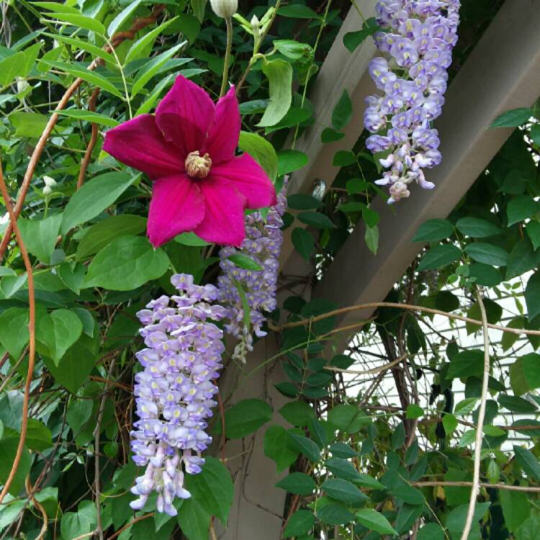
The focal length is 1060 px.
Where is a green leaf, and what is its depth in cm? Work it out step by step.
Position in the image: (126, 264)
Opposite edges: (86, 274), (165, 255)
Size in the image = sqrt((165 - 86)^2 + (274 - 255)^2) = 81 px
True size ≈ 6.6 cm
Distance = focal length * true size / size in the image = 1060 * 6.6 / 81 = 86.4 cm
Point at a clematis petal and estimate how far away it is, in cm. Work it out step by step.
Position in the image: (186, 115)
Opposite edges: (184, 77), (185, 158)
Size in the image = sqrt((185 - 184)^2 + (158 - 77)^2) = 81 px
True size ≈ 6.4 cm
Distance = focal length * true size / size in the image = 1060 * 6.4 / 81 = 83.8 cm
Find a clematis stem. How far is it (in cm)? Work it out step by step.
Position in the image: (227, 56)
Opposite edges: (222, 96), (230, 17)
Size in the image = sqrt((230 - 222)^2 + (96 - 17)^2) = 79 px
True size ≈ 6.4 cm
Distance = focal length * true size / size in the image = 1060 * 6.4 / 79 = 85.9 cm
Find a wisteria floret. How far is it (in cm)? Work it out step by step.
Position in the image: (176, 389)
Opposite edges: (159, 510), (191, 276)
Size in the image = sqrt((191 - 159)^2 + (510 - 276)^2) = 236 px
True size ≈ 19.2 cm
Distance = focal length * true size / size in the image = 1060 * 19.2 / 236 = 86.2 cm
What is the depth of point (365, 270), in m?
1.239
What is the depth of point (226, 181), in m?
0.857
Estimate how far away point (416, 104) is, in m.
0.923
